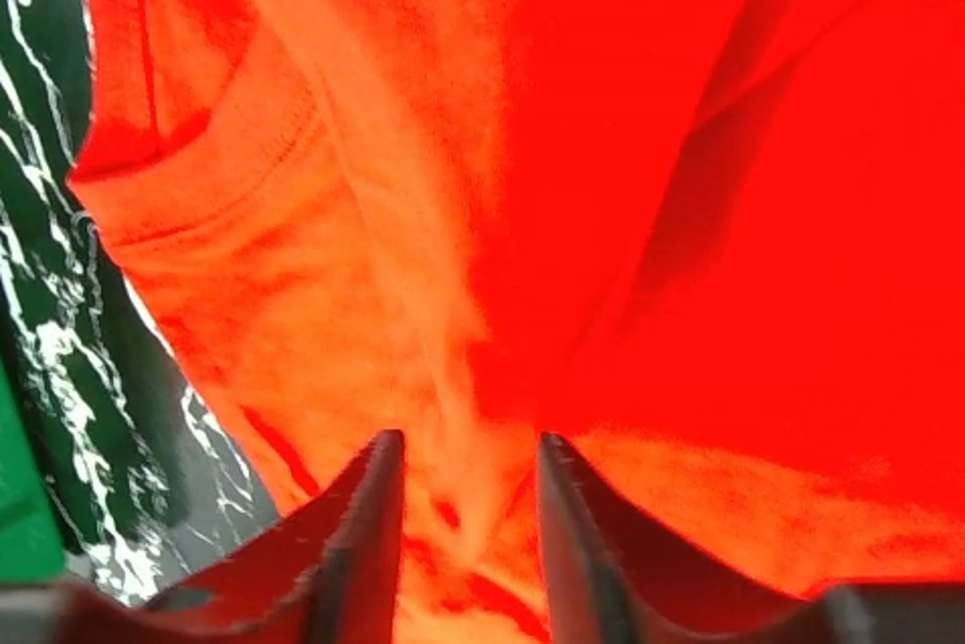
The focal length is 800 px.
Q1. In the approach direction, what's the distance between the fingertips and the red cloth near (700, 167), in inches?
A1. Estimated 1.2 in.

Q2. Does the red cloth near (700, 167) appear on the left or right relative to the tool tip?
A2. From what I can see, right.

